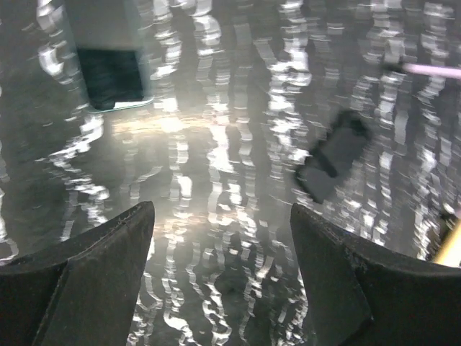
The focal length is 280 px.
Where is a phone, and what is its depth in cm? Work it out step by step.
Pixel: (103, 27)
Endpoints: (77, 57), (142, 46)
Apparent size = √((142 - 77)² + (57 - 46)²) = 66 px
True size ≈ 6.8 cm
Distance from the camera = focal length × true size / apparent size = 280 × 6.8 / 66 = 28.8 cm
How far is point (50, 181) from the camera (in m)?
0.294
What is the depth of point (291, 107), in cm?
40.1
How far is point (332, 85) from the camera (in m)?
0.425
